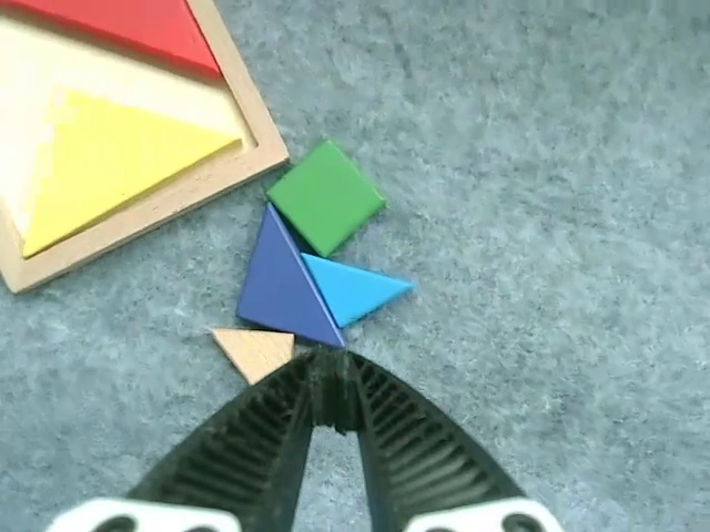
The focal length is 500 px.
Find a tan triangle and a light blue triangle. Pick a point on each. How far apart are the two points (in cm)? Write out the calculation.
Tan triangle: at (254, 350), depth ≈ 19.7 cm
Light blue triangle: at (353, 288), depth ≈ 19.8 cm
Gap across the image ≈ 4.6 cm
Depth gap = 19.8 - 19.7 = 0.1 cm
Distance = √(gap across the image² + depth gap²) = √(4.6² + 0.1²) = 4.6 cm
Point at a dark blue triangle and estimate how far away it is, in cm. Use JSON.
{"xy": [280, 284], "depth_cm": 19.8}
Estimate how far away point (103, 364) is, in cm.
20.1
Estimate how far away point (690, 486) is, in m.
0.215
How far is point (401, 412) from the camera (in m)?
0.101
